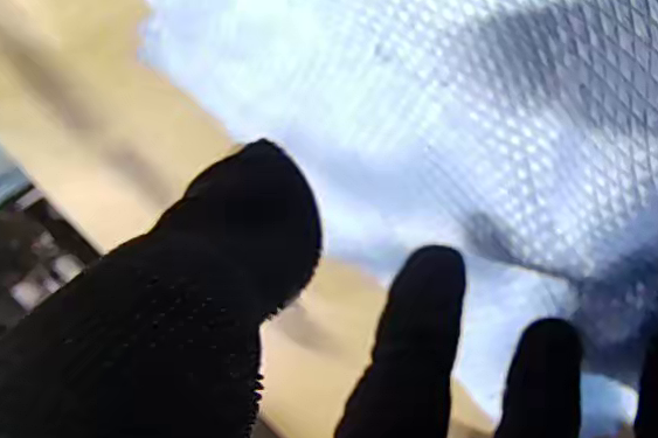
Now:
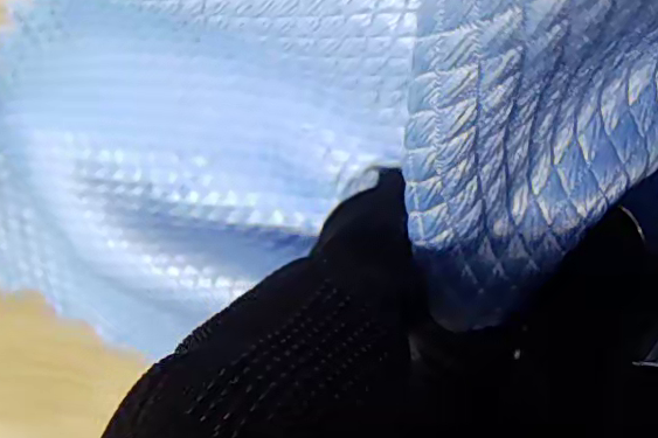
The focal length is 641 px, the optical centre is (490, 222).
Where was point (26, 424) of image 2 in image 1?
[331, 291]
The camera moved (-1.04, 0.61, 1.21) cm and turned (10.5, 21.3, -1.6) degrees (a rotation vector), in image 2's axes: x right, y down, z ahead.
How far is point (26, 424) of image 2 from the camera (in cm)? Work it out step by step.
Same point in image 1: (331, 291)
Lens distortion: small
Without the rotation = (331, 291) rotated by (-10.5, -21.3, 1.6) degrees = (18, 432)
Shift in x = 18 - 26 = -8 px, too small to triangulate
Depth: about 26.2 cm
